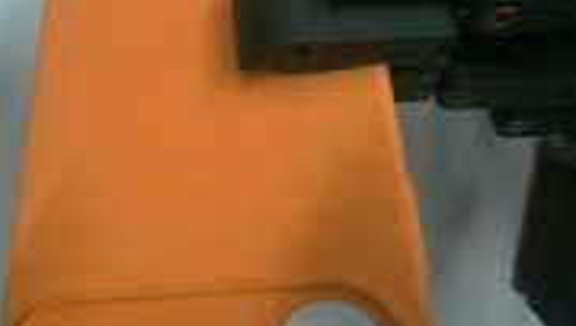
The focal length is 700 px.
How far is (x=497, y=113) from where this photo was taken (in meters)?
0.171

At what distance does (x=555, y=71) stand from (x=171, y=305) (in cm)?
9.6

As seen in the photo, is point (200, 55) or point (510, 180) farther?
point (510, 180)

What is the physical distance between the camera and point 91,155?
12.6cm

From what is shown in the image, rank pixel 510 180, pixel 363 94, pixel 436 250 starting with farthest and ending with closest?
pixel 510 180, pixel 436 250, pixel 363 94

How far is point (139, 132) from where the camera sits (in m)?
0.128

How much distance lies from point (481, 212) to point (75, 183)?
0.161 metres

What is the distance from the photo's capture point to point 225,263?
114 millimetres

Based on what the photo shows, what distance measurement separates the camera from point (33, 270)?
11.5 centimetres

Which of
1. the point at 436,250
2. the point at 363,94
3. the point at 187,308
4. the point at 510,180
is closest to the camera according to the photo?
the point at 187,308

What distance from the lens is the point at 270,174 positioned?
12.3cm

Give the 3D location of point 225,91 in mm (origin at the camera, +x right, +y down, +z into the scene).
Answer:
(-12, -14, 132)

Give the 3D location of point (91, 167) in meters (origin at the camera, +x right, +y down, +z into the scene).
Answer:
(-0.036, 0.001, 0.124)

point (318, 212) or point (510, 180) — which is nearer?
point (318, 212)

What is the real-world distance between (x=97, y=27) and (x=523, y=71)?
3.52 inches

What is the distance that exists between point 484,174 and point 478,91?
103 mm

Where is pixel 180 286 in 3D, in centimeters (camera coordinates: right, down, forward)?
(-1.8, 2.0, 11.2)

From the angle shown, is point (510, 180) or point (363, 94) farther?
point (510, 180)

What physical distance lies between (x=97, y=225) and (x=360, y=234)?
0.044 meters

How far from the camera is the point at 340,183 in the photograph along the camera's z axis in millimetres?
123

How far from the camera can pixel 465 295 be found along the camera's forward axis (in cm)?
23.1

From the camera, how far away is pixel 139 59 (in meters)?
0.136

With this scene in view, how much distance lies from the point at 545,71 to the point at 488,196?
0.100 meters
